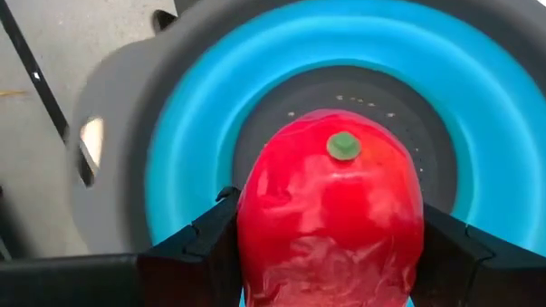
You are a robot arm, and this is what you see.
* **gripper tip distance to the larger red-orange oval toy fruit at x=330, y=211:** 4.0 cm
